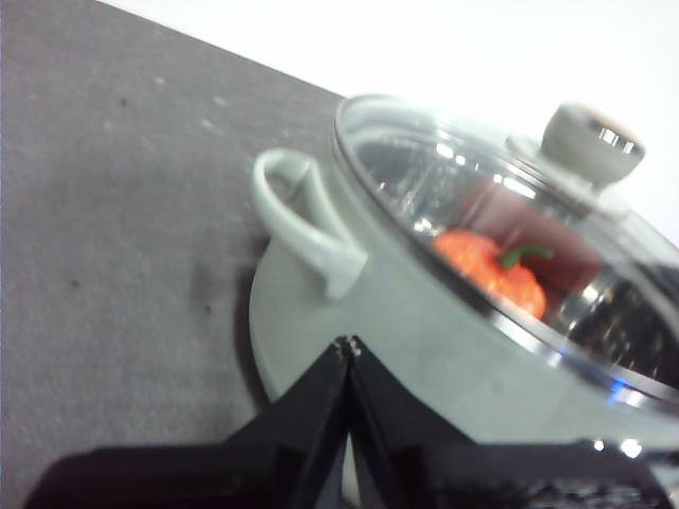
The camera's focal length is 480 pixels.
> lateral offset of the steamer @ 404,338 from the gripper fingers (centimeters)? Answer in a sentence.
That's 2.2 cm to the right.
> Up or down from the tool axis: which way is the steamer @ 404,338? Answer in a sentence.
To aim directly at the steamer @ 404,338, the end effector must shift, in its own frame, down.
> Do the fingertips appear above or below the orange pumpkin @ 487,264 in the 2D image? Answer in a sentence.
In the 2D image, the fingertips are below the orange pumpkin @ 487,264.
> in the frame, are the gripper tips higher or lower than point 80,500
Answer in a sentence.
In the frame, the gripper tips appear higher than point 80,500.
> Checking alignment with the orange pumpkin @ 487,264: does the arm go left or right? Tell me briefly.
Looks like right.
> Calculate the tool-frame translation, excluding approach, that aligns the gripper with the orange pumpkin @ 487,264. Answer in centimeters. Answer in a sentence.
It's 8.5 cm to the right and 3.7 cm down.
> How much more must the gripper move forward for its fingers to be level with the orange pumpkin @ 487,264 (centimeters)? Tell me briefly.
Around 15.9 cm forward.
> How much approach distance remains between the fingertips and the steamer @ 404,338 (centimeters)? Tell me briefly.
Close to 4.6 cm.
